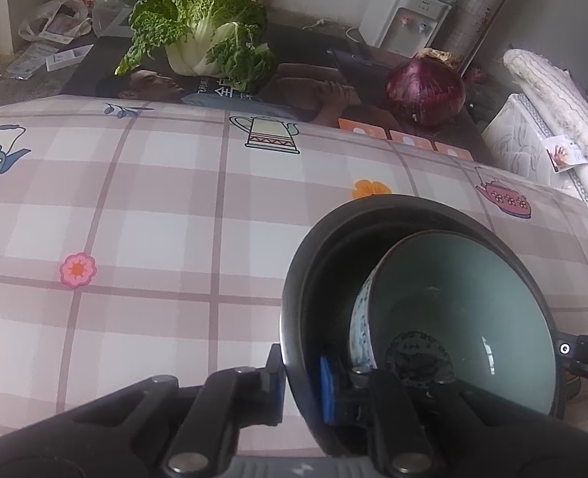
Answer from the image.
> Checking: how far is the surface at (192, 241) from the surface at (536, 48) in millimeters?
Approximately 2221 millimetres.
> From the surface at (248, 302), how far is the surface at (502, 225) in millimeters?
Looks like 231 millimetres.
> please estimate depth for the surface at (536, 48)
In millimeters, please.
It's roughly 1578 millimetres from the lens.
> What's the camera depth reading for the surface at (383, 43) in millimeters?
Roughly 1529 millimetres from the viewpoint.
